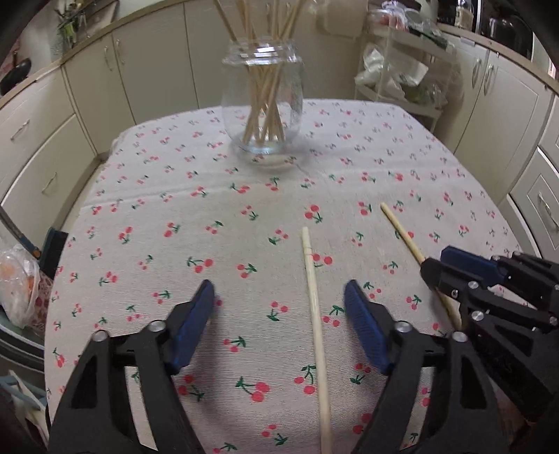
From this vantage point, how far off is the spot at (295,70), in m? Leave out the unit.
0.159
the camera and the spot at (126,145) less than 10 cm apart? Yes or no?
No
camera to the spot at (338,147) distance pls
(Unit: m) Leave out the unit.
0.229
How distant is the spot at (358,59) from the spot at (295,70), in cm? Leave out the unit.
82.9
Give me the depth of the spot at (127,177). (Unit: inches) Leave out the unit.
7.8
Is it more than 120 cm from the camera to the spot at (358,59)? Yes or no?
No
